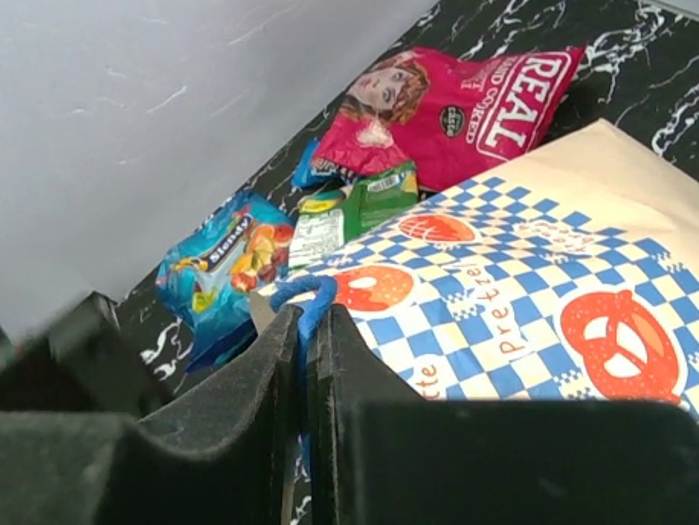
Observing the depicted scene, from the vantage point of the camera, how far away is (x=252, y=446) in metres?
0.075

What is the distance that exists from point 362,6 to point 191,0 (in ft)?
0.734

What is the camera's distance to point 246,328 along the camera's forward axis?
2.028 feet

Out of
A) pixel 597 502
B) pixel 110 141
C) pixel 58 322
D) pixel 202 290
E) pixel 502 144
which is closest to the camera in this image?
pixel 597 502

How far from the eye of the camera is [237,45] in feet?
2.352

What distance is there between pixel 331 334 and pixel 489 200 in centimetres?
25.1

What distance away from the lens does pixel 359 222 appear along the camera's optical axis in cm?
57.0

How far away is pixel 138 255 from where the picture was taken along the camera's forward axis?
2.710 ft

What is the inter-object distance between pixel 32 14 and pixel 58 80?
0.072m

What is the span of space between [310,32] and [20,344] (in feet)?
2.044

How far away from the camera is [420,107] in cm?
61.7

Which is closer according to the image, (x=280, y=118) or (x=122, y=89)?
(x=122, y=89)

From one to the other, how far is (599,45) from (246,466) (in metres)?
0.667

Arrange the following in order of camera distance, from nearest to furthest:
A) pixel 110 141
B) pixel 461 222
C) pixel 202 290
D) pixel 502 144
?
pixel 461 222
pixel 502 144
pixel 202 290
pixel 110 141

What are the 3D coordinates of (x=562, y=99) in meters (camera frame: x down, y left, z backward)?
(-0.167, -0.218, -0.612)

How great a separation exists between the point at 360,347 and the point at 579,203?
9.85 inches

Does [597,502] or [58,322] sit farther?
[58,322]

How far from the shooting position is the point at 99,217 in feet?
2.510

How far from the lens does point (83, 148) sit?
2.302ft

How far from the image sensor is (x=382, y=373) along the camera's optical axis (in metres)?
0.099

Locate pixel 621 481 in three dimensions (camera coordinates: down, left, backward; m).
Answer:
(0.012, -0.014, -0.032)

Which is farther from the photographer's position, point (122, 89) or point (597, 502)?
point (122, 89)

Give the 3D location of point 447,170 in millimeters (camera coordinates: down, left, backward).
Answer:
(-92, -97, -594)
